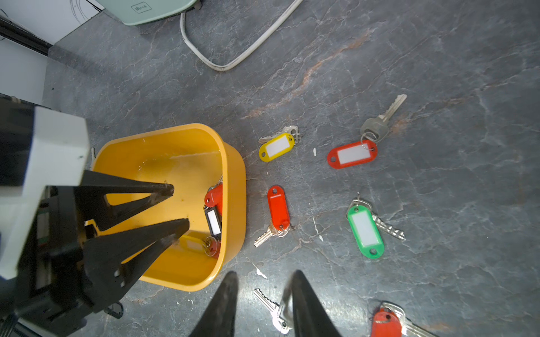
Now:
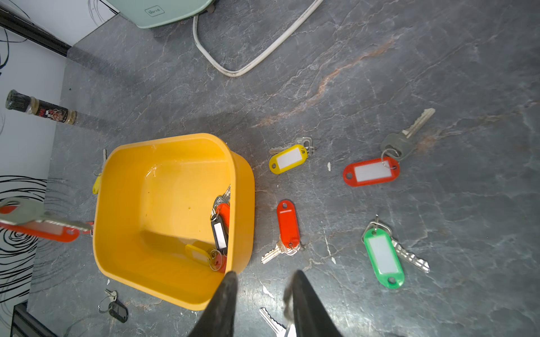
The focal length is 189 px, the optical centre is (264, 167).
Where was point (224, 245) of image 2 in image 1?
[218, 231]
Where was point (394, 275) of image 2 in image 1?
[375, 247]
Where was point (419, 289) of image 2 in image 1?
[397, 257]
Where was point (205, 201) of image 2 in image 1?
[198, 192]
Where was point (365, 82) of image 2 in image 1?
[345, 73]
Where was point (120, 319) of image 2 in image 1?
[115, 315]
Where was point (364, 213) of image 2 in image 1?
[347, 192]
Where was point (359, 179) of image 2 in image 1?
[341, 162]
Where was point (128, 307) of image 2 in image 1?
[123, 303]
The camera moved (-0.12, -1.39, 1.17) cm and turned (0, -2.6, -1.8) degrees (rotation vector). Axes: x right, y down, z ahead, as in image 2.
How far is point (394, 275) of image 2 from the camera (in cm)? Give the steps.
Same point in image 1: (375, 247)
Lens distortion: small, but non-square pixels can throw off triangulation
Estimated depth ≈ 16.6 cm
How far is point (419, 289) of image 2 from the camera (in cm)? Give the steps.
Same point in image 1: (397, 257)
Lens distortion: small, but non-square pixels can throw off triangulation
Estimated depth ≈ 16.0 cm
